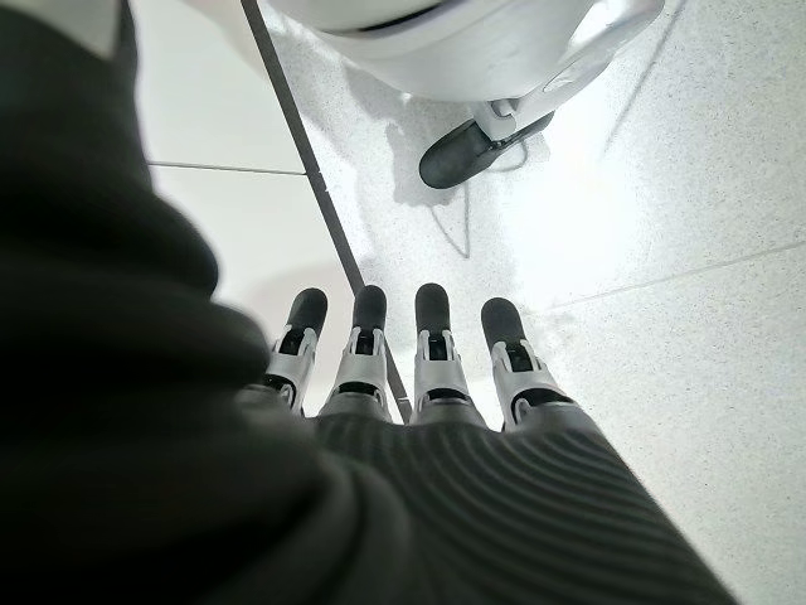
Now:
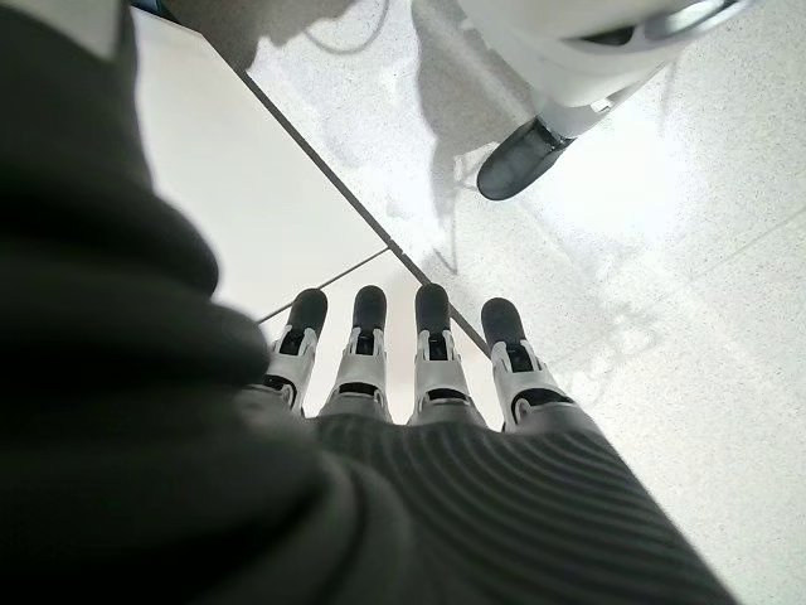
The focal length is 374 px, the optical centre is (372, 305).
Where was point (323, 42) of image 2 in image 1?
out of view
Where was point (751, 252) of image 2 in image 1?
[607, 300]
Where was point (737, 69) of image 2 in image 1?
[661, 135]
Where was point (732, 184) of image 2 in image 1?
[615, 236]
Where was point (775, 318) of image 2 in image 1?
[605, 362]
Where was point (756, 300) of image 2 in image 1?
[596, 342]
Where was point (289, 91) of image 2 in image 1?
out of view
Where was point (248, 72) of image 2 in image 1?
out of view
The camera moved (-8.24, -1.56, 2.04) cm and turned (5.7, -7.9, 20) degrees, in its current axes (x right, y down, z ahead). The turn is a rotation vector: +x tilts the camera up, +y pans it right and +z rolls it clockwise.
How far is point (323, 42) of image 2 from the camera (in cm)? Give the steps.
In image 1: out of view, so can't triangulate
Estimated depth ~ 58.5 cm
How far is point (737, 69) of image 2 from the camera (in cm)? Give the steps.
In image 1: (661, 135)
Lens distortion: too large to triangulate
Estimated depth ~ 40.1 cm
